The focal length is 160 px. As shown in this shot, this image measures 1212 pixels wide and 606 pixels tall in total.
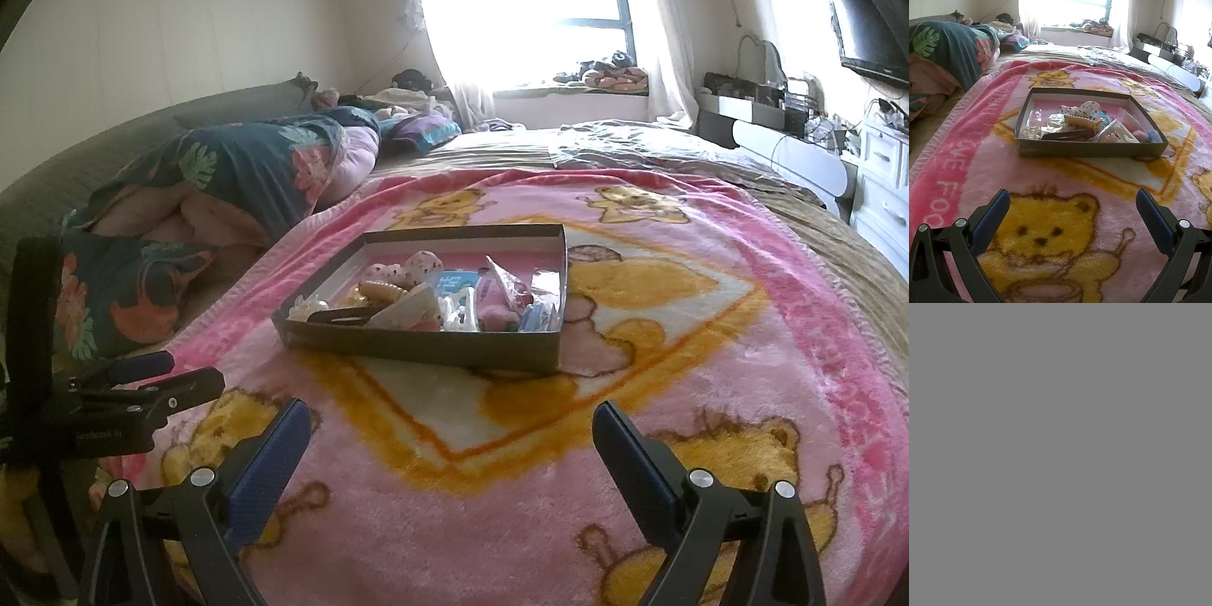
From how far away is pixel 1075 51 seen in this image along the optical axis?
119.1cm

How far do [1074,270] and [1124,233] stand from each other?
0.080 metres

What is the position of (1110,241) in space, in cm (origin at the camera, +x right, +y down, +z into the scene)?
(6.1, 11.3, 16.4)

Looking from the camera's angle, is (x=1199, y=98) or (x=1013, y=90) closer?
(x=1013, y=90)

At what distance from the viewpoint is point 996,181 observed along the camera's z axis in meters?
0.227

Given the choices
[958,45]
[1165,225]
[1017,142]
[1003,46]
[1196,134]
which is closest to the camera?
[1165,225]

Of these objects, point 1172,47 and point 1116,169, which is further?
point 1172,47

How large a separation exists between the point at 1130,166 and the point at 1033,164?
0.174m

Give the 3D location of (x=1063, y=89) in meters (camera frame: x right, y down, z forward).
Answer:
(0.007, -0.174, 0.415)

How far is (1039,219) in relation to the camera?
18.6cm

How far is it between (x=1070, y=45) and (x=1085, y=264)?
118.54 inches

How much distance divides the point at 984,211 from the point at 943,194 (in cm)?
19.0

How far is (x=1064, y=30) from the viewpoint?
216.3cm

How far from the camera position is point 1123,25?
1.919 metres

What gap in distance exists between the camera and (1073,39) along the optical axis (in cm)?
227.4

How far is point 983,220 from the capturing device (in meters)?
0.075

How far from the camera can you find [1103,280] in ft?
0.436

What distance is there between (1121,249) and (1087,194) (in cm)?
9.5

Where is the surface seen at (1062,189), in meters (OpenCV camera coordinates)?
(0.002, 0.056, 0.224)

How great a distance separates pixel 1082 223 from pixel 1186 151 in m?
0.346

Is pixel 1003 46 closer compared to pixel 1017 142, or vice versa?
pixel 1017 142

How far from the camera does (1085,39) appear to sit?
2273 millimetres

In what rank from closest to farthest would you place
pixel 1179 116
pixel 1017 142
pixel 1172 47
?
pixel 1017 142
pixel 1179 116
pixel 1172 47
